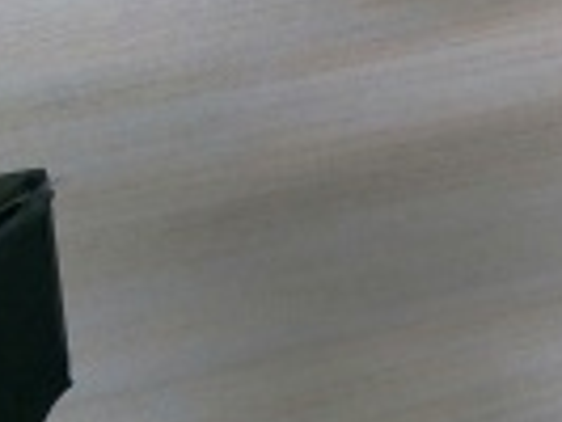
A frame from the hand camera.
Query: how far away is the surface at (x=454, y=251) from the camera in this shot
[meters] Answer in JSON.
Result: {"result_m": 0.147}
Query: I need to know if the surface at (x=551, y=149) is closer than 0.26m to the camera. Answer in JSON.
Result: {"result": true}
